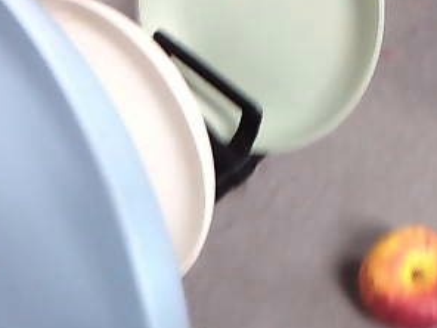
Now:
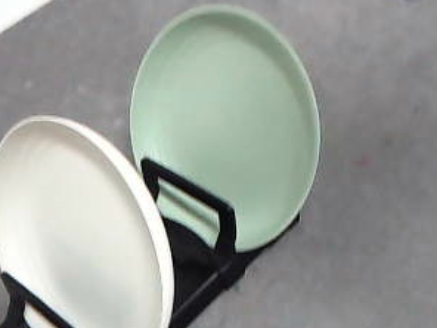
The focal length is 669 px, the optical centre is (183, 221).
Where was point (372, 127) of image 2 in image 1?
[397, 11]
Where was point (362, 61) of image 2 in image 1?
out of view
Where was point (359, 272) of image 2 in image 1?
[372, 183]
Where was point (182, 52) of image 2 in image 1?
out of view
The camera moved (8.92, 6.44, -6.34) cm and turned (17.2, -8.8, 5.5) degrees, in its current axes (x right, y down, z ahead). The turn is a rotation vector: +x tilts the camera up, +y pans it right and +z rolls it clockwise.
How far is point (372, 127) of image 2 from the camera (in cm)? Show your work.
In image 1: (397, 11)
Lens distortion: small
With the camera's turn undone = (397, 11) rotated by (-17.2, 8.8, -5.5) degrees = (490, 188)
Shift in x = 490 - 372 = 118 px
Pixels from centre = 490 - 183 = 307 px
Depth = (focal length * move right - pixels from centre * move ahead) / shift = (669 * 8.92 - 307 * (-6.34)) / 118 = (5967.48 - (-1946.38)) / 118 = 7913.86 / 118 = 67.1 cm
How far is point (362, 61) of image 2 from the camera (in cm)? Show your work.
In image 1: out of view, so can't triangulate
Depth: about 73.9 cm
